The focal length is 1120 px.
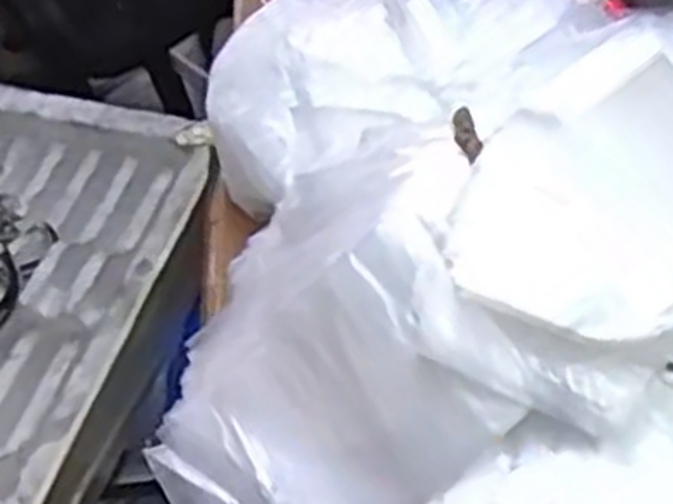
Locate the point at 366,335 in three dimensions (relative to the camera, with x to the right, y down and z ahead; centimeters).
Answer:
(1.4, 3.7, 49.6)

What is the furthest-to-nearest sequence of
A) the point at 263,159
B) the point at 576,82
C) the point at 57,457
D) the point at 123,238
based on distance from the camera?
the point at 123,238 → the point at 57,457 → the point at 263,159 → the point at 576,82

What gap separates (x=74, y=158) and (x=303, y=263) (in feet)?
1.640

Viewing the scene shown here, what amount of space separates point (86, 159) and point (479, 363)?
58.6 centimetres

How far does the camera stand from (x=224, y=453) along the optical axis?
0.530m

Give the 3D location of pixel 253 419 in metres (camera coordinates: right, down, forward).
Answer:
(-0.038, 0.078, 0.524)

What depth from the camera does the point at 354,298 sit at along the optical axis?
1.624 feet

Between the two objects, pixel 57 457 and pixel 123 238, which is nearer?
pixel 57 457

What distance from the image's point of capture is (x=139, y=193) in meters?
0.968

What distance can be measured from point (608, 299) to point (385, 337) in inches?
3.92

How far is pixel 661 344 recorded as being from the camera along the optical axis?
0.448 m

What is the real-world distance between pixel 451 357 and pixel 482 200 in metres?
0.069

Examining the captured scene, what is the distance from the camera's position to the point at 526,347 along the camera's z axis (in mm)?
471

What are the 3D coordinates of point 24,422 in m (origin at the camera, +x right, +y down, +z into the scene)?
(-0.217, 0.120, 0.810)

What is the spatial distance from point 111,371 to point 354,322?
35.8cm

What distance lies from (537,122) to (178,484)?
23.9 cm

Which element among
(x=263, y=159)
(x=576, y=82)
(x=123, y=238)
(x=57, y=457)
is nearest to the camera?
(x=576, y=82)

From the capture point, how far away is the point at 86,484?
2.680ft

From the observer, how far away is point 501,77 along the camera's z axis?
0.558 meters

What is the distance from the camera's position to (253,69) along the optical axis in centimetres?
59.5

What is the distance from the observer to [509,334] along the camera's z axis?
471 millimetres

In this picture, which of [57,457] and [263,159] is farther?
[57,457]
